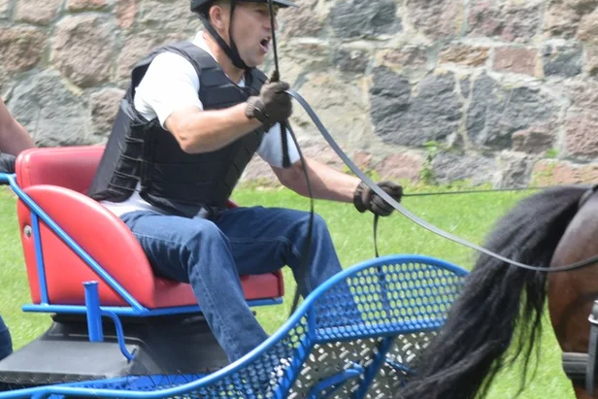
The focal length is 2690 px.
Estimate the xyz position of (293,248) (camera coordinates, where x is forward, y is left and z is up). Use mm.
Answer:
(8568, 17, -155)

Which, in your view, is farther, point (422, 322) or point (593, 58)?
point (593, 58)

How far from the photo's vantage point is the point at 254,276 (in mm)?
8811

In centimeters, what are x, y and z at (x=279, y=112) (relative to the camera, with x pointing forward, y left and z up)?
(756, 6, 25)

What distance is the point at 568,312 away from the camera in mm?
7264

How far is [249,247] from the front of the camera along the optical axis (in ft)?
28.3

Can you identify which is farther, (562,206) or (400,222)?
(400,222)

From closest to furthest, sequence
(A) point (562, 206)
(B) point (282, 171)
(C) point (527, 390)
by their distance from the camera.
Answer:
(A) point (562, 206) → (B) point (282, 171) → (C) point (527, 390)

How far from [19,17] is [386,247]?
15.4ft

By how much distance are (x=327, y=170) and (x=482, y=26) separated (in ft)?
27.5

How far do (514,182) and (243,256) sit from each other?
356 inches

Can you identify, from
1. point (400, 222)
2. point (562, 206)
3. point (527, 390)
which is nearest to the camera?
point (562, 206)

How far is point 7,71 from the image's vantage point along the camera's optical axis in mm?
18690

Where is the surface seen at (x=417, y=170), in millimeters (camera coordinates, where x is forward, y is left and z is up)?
(17787, -787, 193)

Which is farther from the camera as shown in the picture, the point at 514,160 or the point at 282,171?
the point at 514,160

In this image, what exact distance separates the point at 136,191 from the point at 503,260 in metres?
1.61

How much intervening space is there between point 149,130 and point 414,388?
56.0 inches

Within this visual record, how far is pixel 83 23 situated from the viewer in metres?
18.5

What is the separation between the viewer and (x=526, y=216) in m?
7.66

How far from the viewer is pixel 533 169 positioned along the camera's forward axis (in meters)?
17.5

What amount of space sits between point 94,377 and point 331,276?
2.96ft

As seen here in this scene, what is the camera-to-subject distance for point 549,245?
25.2 ft

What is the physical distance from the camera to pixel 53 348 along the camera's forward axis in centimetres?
826
